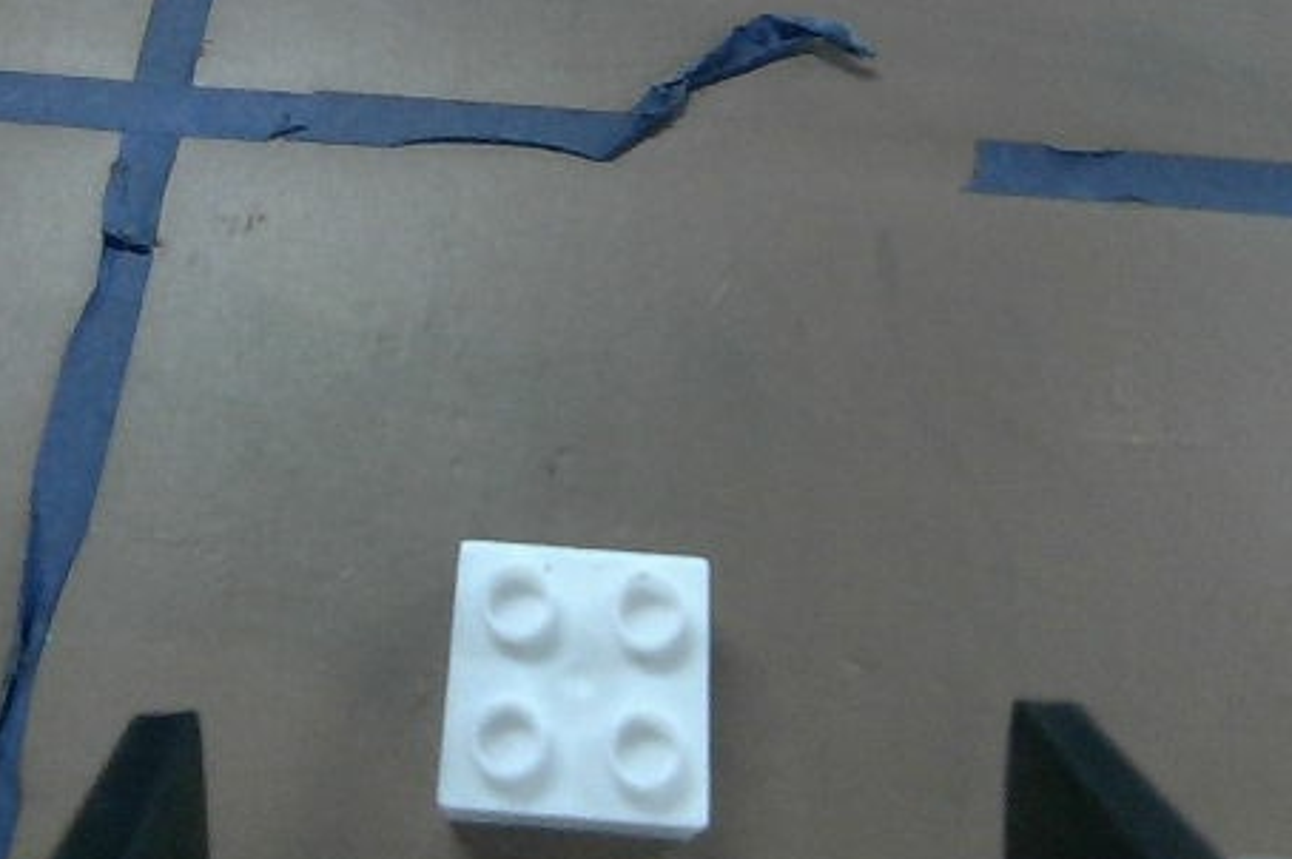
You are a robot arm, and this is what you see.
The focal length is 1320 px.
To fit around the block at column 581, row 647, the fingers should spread 3.1 centimetres.
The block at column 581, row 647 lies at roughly 16.1 centimetres from the camera.
